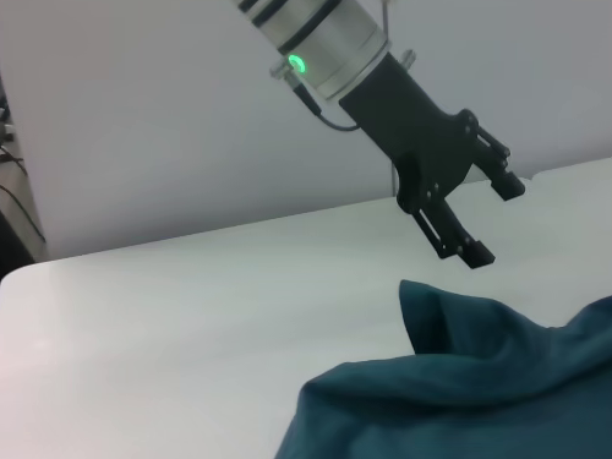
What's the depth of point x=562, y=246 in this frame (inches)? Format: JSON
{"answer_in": 27.9}
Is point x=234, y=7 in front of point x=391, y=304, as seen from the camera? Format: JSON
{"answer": false}
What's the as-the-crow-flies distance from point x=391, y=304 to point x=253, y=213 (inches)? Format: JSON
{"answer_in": 10.2}
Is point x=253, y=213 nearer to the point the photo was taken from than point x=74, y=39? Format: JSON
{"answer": false}
